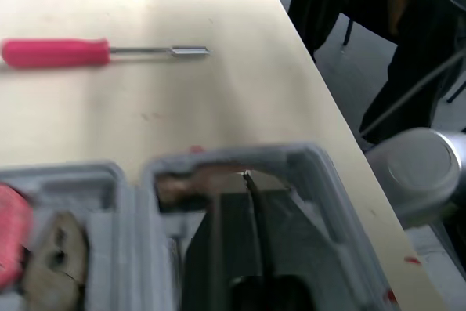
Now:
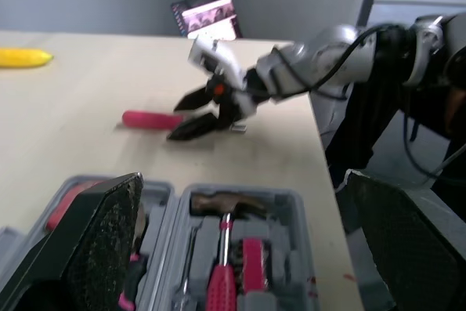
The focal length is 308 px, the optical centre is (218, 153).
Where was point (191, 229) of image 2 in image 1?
[169, 240]
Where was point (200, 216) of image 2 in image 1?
[176, 212]
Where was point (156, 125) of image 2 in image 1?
[66, 61]
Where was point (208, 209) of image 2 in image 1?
[189, 197]
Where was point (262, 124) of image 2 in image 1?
[228, 41]
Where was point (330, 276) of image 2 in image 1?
[391, 267]
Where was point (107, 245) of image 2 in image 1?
on the gripper
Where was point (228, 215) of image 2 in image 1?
hidden
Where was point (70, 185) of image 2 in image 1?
out of view
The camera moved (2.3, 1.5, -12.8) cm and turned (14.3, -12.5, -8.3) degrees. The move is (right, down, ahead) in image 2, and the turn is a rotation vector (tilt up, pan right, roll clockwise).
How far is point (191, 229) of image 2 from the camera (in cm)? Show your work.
In image 1: (169, 240)
Lens distortion: small
Corrected for the turn = (169, 240) rotated by (-14.3, 12.5, 8.3) degrees = (216, 325)
Disparity in y = 325 - 229 = 96 px
Pixels from centre = 325 - 153 = 172 px
Depth = (focal length × move down - pixels from centre × move ahead) / disparity = (308 × 1.5 - 172 × (-12.8)) / 96 = (462 - (-2201.6)) / 96 = 2663.6 / 96 = 27.7 cm
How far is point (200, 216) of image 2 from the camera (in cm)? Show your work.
In image 1: (176, 212)
Lens distortion: small
Corrected for the turn = (176, 212) rotated by (-14.3, 12.5, 8.3) degrees = (228, 294)
Disparity in y = 294 - 216 = 78 px
Pixels from centre = 294 - 153 = 141 px
Depth = (focal length × move down - pixels from centre × move ahead) / disparity = (308 × 1.5 - 141 × (-12.8)) / 78 = (462 - (-1804.8)) / 78 = 2266.8 / 78 = 29.1 cm
